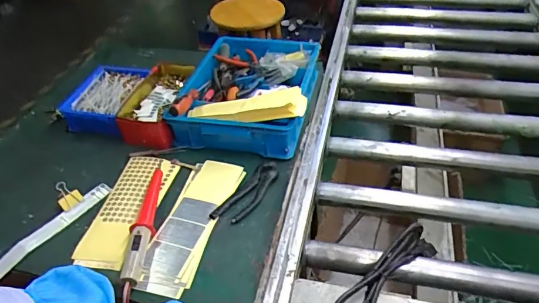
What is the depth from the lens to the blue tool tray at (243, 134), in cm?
97.1
